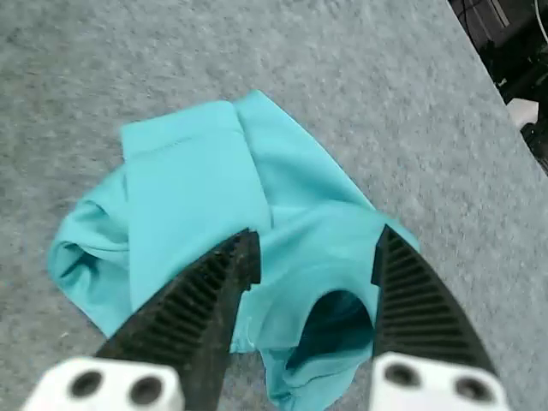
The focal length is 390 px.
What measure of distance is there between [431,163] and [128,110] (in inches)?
7.87

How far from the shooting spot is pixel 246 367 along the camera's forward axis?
0.230 metres

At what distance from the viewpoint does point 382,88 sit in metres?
0.258

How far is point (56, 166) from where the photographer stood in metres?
0.196

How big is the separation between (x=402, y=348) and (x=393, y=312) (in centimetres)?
1.2

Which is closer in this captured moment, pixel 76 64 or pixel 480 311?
pixel 76 64

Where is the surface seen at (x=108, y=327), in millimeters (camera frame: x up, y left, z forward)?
(-59, 74, 179)

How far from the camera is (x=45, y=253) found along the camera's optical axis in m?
0.194

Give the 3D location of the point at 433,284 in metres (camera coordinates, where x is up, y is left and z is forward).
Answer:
(-0.022, -0.043, 0.102)

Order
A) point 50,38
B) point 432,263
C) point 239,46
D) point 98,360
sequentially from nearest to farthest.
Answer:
point 98,360
point 50,38
point 239,46
point 432,263

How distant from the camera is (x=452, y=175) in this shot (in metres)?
0.279

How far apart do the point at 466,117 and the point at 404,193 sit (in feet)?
0.251

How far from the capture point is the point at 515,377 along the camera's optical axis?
306mm

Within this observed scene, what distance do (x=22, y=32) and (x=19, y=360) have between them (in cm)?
16.1

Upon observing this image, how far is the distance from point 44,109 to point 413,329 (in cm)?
19.4

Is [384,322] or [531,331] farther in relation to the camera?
[531,331]

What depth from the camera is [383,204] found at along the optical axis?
260mm

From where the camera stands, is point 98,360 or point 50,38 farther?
point 50,38

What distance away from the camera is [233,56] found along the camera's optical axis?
0.740 ft

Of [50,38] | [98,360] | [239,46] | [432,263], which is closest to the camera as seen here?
[98,360]

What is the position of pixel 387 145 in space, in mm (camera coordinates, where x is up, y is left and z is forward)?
(36, -79, 260)

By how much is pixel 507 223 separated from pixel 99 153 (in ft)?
0.943

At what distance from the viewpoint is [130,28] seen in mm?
207
